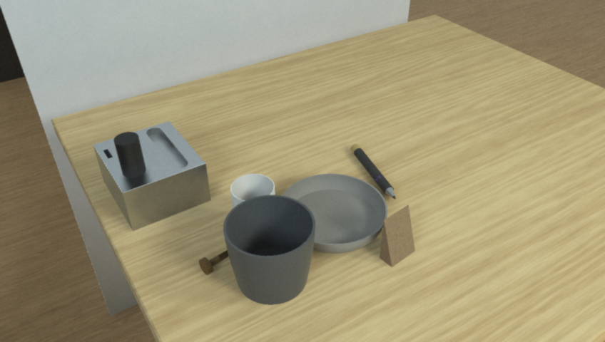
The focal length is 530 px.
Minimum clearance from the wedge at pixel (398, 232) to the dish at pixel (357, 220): 14 millimetres
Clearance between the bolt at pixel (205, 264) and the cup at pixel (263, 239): 12 millimetres
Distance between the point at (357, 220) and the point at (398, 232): 72 millimetres
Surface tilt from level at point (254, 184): 89°
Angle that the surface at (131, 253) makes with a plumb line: 90°
